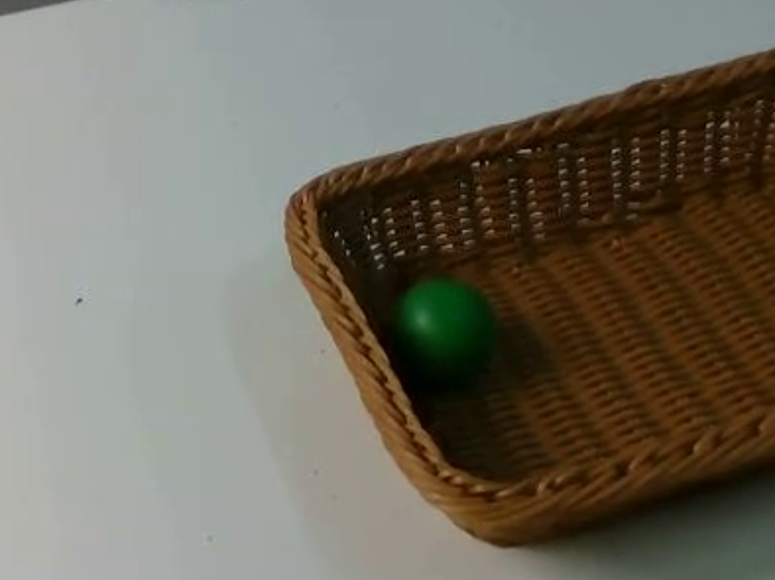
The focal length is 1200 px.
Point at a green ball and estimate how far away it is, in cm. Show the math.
Location: (445, 321)
Opposite edges: (444, 278), (444, 384)
Size in pixels = 384 - 278 = 106 px
Actual size ≈ 4.5 cm
Depth = focal length × actual size / size in pixels = 1200 × 4.5 / 106 = 50.9 cm
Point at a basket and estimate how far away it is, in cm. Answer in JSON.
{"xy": [691, 246], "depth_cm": 56.6}
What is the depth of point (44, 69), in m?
0.703
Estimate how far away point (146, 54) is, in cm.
70.9
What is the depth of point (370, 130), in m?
0.651
